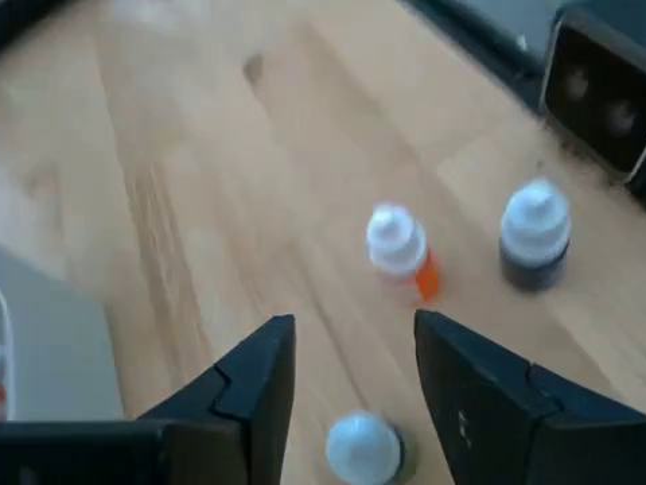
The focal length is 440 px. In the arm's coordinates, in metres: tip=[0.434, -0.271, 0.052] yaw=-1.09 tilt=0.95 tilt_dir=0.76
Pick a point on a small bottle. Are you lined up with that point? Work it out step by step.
Small bottle: pixel (399, 251)
Where the gripper would land, going straight down: (397, 376)
Offset right in the image: about 0.012 m
Offset up in the image: about 0.025 m
Image right, in the arm's axes = (cos(yaw), sin(yaw)) = (cos(-1.09), sin(-1.09)) = (0.462, -0.887)
Image up, in the arm's axes = (-sin(yaw), cos(yaw)) = (0.887, 0.462)
Move = offset right * image right + offset up * image up = 0.012 * (0.462, -0.887) + 0.025 * (0.887, 0.462) = (0.028, 0.001) m
Goal = tip + move = (0.434, -0.271) + (0.028, 0.001) = (0.462, -0.270) m
Length of the move = sqrt(0.028^2 + 0.001^2) = 0.028 m
Lined up (within 0.02 m)? 0.028 >= 0.02, so no
